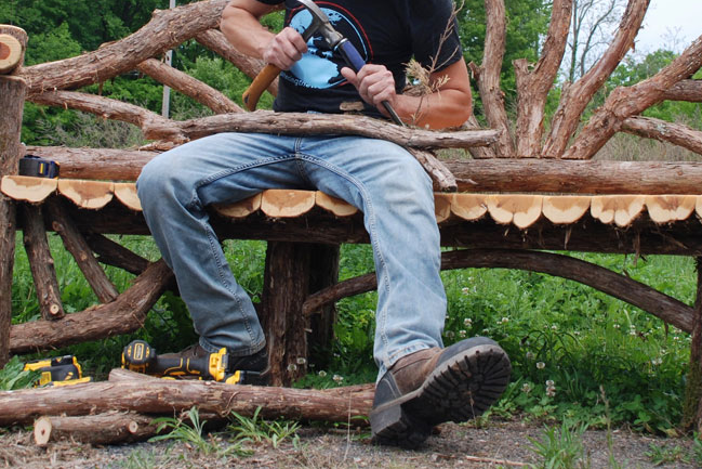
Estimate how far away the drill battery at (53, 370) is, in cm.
261.1
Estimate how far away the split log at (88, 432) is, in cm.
215.2
